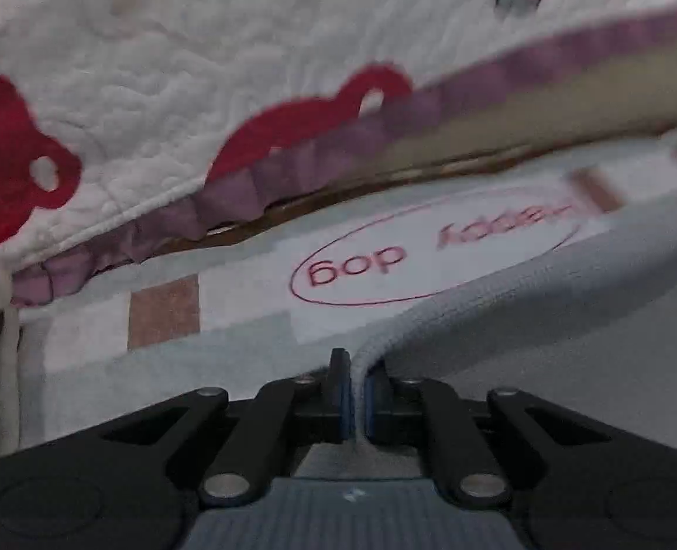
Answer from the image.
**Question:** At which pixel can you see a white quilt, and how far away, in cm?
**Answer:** column 172, row 88, 31.1cm

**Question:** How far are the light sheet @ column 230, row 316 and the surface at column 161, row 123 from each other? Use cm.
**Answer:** About 17.1cm, straight-line.

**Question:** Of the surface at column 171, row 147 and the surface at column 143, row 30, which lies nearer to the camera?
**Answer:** It's the surface at column 143, row 30.

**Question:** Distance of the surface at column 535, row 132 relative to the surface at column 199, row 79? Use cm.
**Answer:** Around 34.4cm.

